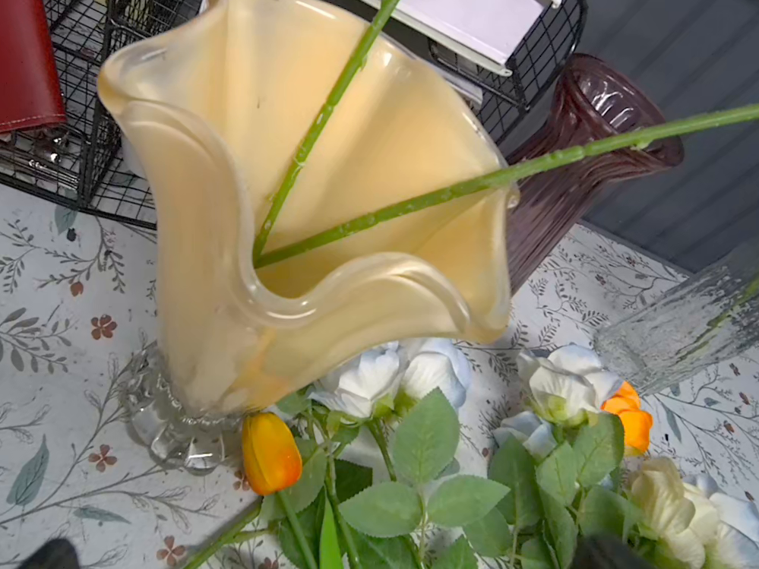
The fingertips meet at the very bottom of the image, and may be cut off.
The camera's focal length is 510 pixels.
**Question:** Depth to the orange bud seen at column 271, row 451, please. No need to be exact. Spell it out.
**Answer:** thirty centimetres

**Question:** Should you shift left or right to be lined up with the dark purple vase seen at column 549, row 213?
**Answer:** right

**Question:** Horizontal alignment with the orange bud seen at column 271, row 451 requires moving which way, left or right?
**Answer:** left

